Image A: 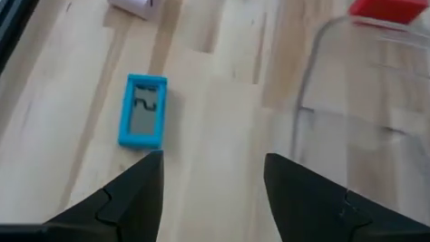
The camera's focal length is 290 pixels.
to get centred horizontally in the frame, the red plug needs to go left.
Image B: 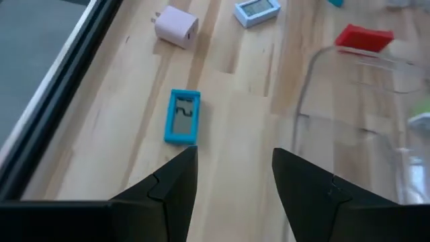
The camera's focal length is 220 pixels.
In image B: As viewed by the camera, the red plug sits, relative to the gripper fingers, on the right.
